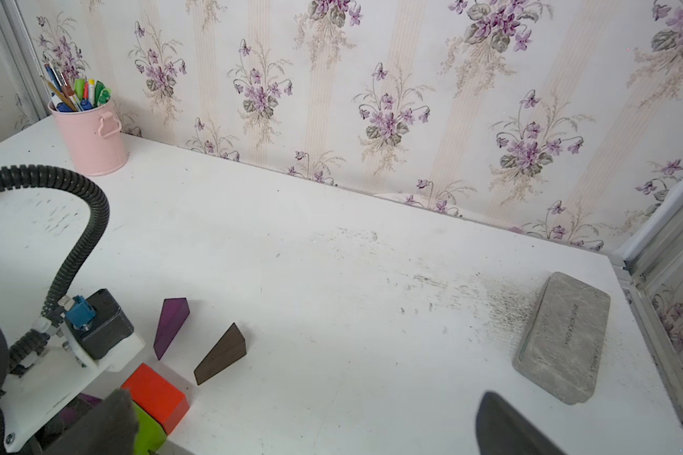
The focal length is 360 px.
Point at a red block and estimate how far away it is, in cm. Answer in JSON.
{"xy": [158, 397], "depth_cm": 34.5}
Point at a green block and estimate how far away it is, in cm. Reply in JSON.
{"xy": [151, 437], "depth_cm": 32.4}
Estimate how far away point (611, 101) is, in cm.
48.9
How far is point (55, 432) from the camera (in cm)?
24.4
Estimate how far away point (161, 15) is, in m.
0.62
